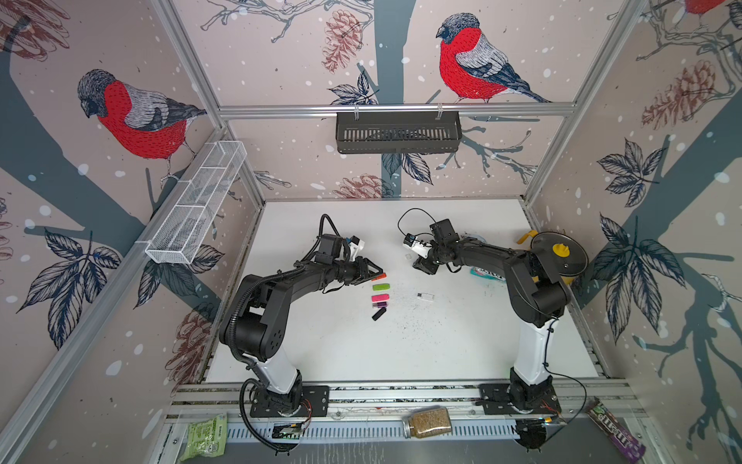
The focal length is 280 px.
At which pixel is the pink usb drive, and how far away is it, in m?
(375, 298), 0.933 m
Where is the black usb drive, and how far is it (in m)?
(378, 314), 0.899 m
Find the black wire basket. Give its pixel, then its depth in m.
(357, 132), 0.960 m
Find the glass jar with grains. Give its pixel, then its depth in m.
(428, 422), 0.676 m
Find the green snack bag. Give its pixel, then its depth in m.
(212, 433), 0.699 m
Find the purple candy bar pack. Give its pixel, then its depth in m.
(596, 409), 0.720 m
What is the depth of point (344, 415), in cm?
72.8
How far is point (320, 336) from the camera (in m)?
0.859
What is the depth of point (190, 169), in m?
0.819
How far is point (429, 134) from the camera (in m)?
1.079
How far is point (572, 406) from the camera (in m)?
0.740
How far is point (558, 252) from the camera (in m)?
0.888
